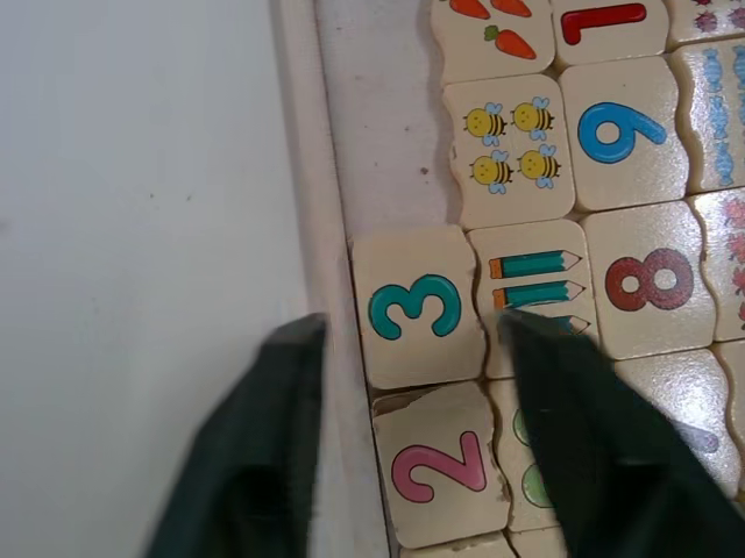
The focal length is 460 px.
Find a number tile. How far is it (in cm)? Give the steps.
Pixel: (446, 488)
Edges: (383, 476), (490, 454)
Size in pixels = √((490 - 383)² + (476 - 454)²) = 109 px
Actual size ≈ 2.6 cm
Depth = focal length · actual size / size in pixels = 460 · 2.6 / 109 = 11.0 cm
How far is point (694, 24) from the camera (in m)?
0.110
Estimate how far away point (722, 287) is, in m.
0.108
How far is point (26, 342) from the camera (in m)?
0.112
